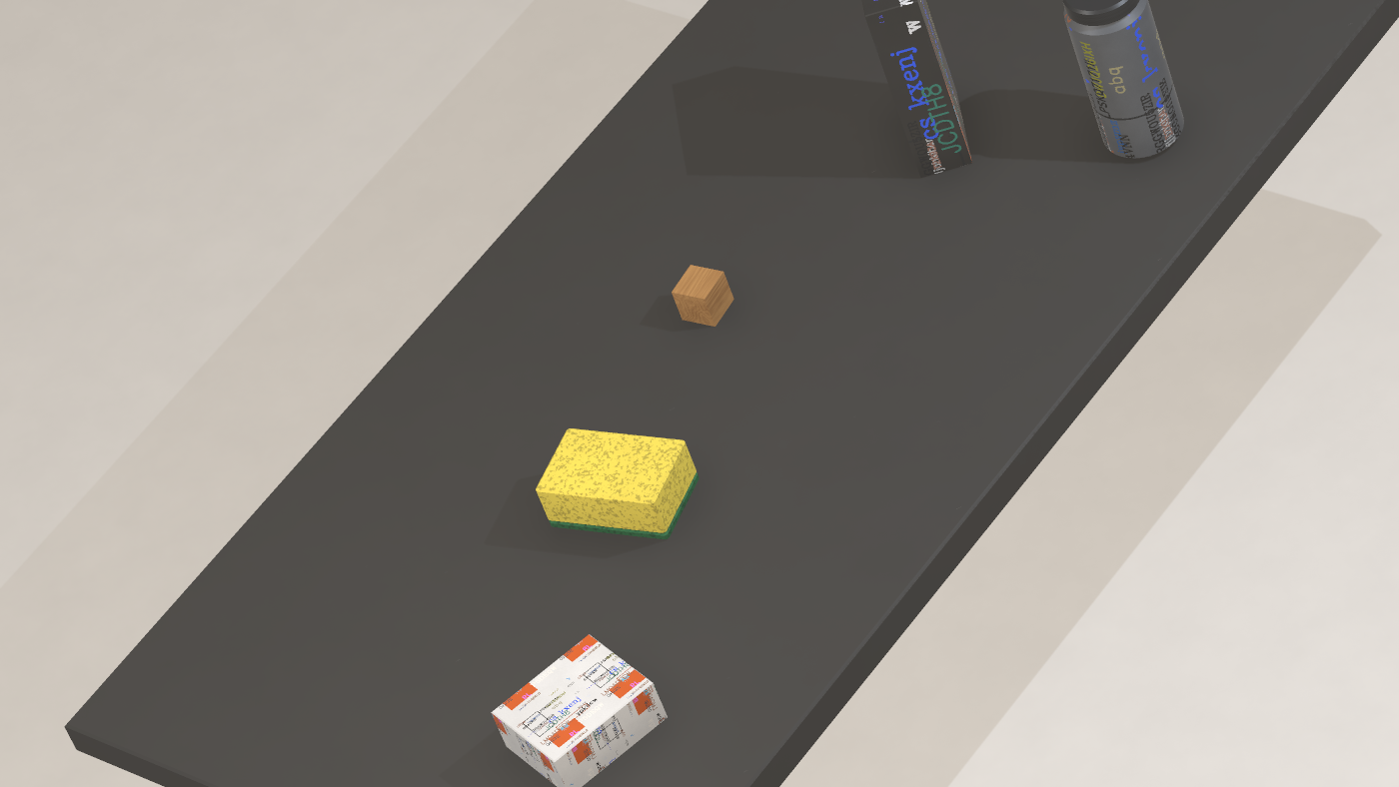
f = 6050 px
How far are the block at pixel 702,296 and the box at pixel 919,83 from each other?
Roughly 0.22 m
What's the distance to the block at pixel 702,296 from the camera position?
Roughly 4.43 m
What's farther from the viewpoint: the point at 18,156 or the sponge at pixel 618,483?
The point at 18,156
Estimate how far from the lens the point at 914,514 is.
Roughly 4.25 m
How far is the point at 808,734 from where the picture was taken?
Roughly 4.15 m
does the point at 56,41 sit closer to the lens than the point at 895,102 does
No
